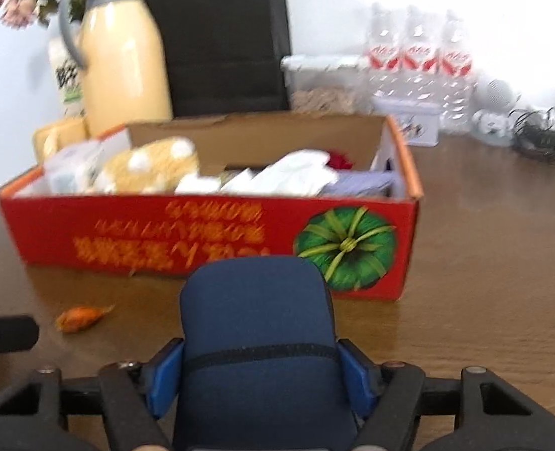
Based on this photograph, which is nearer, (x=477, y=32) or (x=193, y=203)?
(x=193, y=203)

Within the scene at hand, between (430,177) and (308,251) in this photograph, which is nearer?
(308,251)

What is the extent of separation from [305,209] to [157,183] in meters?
0.152

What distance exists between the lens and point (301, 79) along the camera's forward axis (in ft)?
1.781

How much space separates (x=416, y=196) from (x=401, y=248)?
31 mm

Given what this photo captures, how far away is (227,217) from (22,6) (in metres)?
0.632

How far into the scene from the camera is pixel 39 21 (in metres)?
0.521

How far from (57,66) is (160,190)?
0.475 meters

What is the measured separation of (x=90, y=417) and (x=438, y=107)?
566 mm

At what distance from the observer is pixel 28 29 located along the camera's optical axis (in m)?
0.722

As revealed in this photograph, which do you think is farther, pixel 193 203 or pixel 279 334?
pixel 193 203

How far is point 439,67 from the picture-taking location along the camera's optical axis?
545 millimetres

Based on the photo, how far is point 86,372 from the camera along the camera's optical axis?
0.183 meters

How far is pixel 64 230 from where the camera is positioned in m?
0.254

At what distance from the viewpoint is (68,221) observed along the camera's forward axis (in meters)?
0.248

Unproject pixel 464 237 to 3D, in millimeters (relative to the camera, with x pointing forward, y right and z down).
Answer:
(295, 161, 8)

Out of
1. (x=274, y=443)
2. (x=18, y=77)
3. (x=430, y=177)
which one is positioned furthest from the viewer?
(x=18, y=77)

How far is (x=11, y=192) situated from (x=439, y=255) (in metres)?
0.368

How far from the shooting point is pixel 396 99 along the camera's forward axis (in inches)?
21.64

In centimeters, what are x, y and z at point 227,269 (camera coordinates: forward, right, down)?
(13.7, -1.9, 1.6)

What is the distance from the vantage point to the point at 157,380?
9.2cm

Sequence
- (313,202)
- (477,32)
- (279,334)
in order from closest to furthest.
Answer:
(279,334) → (313,202) → (477,32)

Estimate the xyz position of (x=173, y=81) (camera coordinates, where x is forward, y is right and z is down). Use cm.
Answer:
(61.2, -18.1, -25.9)
